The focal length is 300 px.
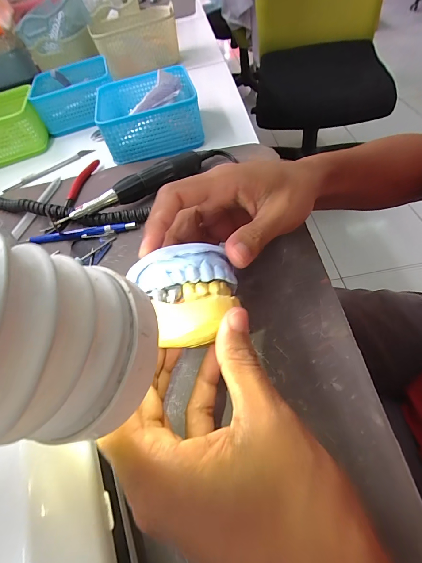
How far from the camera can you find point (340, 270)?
3.708ft

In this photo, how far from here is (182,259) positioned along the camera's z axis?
16.9 centimetres

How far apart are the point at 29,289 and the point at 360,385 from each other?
19.4 cm

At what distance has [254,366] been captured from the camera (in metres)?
0.14

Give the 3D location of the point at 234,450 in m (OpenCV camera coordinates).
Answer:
(0.009, 0.067, 0.126)

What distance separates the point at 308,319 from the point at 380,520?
114 mm

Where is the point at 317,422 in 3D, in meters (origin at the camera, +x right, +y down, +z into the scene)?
(0.064, 0.084, 0.188)

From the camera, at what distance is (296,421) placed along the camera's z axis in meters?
0.13

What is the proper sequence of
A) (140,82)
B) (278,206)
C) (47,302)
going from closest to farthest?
(47,302), (278,206), (140,82)

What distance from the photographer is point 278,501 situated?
11.3 centimetres

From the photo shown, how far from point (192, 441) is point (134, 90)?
1.572ft

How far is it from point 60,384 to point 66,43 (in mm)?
719

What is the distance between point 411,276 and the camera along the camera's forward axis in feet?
3.67

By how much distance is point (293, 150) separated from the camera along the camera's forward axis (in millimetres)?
1450

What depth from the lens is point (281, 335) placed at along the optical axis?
0.734ft

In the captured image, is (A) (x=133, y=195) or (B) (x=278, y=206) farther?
(A) (x=133, y=195)

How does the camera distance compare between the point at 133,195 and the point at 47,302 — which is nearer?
the point at 47,302

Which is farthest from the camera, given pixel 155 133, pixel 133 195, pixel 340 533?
pixel 155 133

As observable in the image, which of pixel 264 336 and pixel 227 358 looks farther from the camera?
pixel 264 336

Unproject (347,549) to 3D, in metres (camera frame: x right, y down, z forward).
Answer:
(0.046, 0.089, 0.108)

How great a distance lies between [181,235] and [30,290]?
140mm

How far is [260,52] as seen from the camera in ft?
5.49

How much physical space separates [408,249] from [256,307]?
1.07 metres
